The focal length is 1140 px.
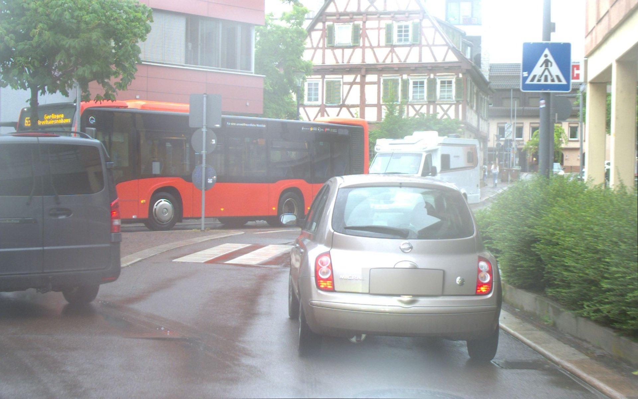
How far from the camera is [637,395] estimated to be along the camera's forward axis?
8016 millimetres

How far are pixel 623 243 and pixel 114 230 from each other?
17.3 feet

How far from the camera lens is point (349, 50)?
198ft

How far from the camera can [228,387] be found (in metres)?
8.24

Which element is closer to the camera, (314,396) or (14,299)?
(314,396)

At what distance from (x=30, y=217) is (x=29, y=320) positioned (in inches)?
39.2

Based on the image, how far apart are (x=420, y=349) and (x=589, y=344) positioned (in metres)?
2.26

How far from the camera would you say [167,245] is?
69.4 feet

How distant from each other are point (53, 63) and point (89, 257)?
9.67m

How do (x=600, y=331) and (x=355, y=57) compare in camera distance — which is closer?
(x=600, y=331)

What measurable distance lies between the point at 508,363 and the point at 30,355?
387cm

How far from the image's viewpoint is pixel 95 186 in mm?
11189

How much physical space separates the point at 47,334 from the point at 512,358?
421 cm

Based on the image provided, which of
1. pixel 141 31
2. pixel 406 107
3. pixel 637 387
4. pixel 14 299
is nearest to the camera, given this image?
pixel 637 387

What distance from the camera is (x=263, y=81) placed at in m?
36.8

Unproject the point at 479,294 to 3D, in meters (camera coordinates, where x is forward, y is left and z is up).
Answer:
(8.73, -1.25, -0.76)

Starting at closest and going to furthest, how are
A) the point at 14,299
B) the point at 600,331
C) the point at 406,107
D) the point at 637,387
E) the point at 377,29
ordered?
the point at 637,387 → the point at 600,331 → the point at 14,299 → the point at 406,107 → the point at 377,29

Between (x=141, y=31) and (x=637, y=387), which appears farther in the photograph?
(x=141, y=31)

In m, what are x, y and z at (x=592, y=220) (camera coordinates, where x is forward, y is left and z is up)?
(9.72, -2.35, -0.21)

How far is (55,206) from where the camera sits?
1126 cm

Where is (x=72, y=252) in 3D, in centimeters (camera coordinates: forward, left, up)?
(1130, 243, -57)

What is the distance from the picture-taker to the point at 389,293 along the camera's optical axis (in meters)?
8.70

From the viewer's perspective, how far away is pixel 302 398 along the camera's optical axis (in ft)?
26.8
